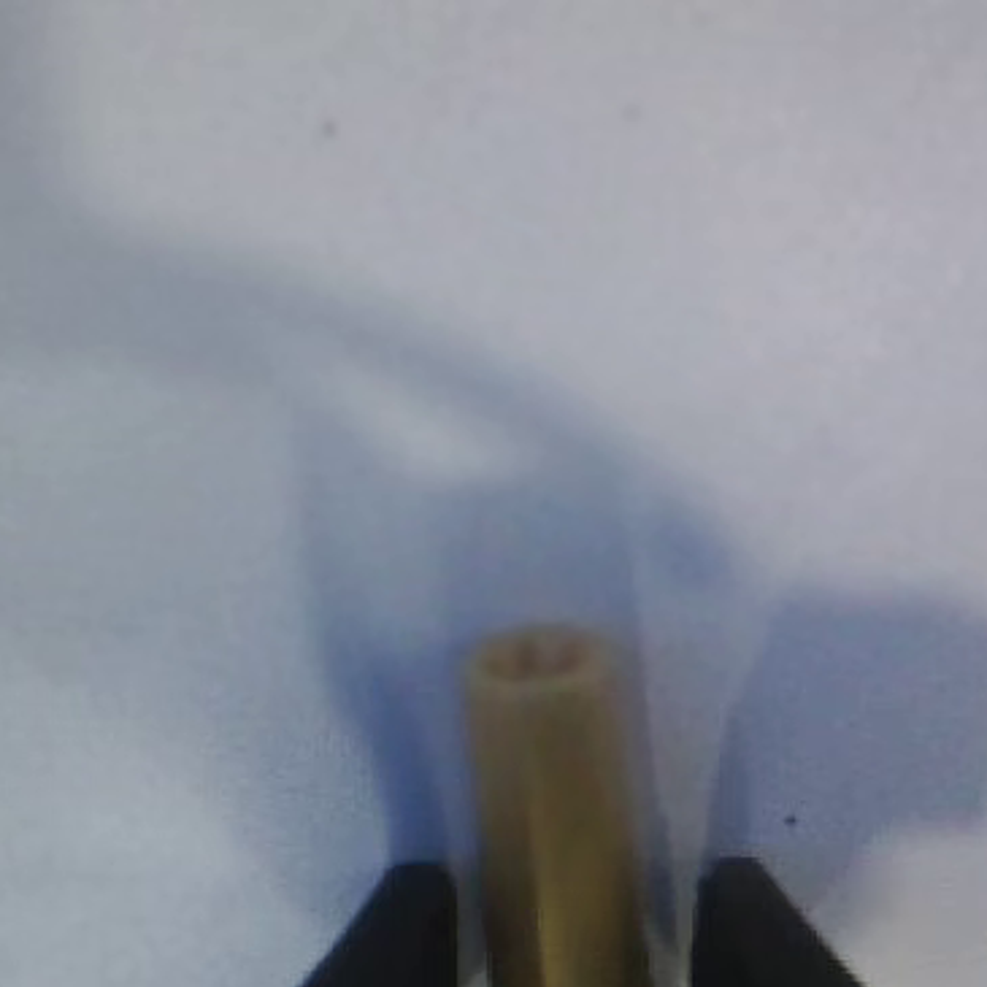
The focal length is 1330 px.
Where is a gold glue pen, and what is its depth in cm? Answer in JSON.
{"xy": [561, 893], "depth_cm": 10.8}
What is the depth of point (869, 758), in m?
0.118
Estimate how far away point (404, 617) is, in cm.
10.8
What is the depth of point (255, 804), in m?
0.114
